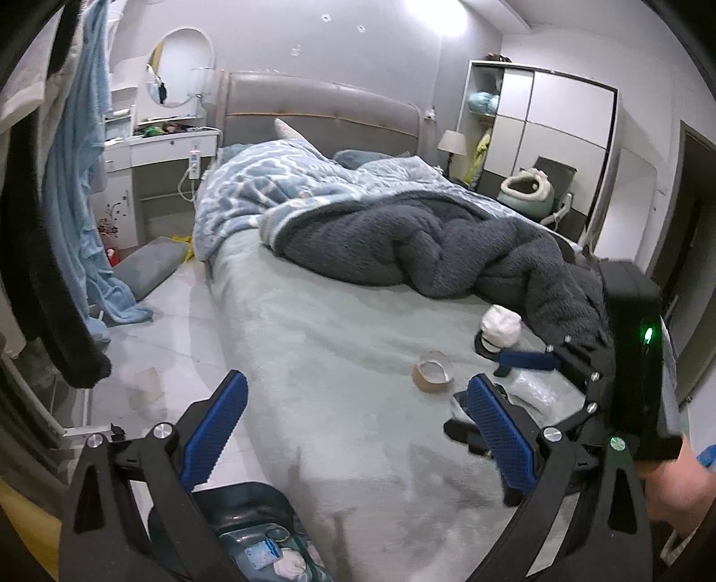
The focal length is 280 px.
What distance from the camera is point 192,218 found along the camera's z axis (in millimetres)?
1487

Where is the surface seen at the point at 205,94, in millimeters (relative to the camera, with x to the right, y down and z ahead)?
(-834, -1117, 1040)

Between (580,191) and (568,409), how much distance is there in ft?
6.65

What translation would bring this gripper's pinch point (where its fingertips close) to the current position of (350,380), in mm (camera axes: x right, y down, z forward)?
(-6, 59, 167)

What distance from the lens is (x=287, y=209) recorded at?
1.554 ft

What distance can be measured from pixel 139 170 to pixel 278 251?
55.68 inches

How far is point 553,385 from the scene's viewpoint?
31.2 centimetres

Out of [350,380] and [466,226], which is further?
[466,226]

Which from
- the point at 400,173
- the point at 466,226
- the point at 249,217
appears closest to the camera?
the point at 466,226

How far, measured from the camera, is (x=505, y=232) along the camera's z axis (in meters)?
0.44

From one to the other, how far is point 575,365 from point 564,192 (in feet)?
6.60

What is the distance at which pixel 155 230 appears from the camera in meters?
1.39

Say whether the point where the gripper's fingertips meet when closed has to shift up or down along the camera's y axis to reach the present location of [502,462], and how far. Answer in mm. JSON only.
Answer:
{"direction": "down", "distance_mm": 22}

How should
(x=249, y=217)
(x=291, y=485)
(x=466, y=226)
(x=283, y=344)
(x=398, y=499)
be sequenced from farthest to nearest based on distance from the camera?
(x=249, y=217) > (x=466, y=226) > (x=283, y=344) > (x=291, y=485) > (x=398, y=499)

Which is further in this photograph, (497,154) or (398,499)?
(497,154)

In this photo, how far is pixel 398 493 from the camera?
191mm

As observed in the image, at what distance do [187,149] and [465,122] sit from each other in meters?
2.47

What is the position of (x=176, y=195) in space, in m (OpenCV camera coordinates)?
(-1.106, -0.620, 1.351)

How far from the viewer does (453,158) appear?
2.29 m

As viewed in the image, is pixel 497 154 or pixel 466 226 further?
pixel 497 154

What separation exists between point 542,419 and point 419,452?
0.18 metres

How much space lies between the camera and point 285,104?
1322 mm

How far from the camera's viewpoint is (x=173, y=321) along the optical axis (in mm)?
896

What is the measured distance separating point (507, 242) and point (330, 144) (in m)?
1.52

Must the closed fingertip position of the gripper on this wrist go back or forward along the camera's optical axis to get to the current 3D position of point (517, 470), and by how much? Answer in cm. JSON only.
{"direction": "back", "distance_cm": 7.0}

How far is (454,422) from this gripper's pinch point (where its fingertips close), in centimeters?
8.0

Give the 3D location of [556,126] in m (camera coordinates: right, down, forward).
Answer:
(1.606, -1.351, 1.432)
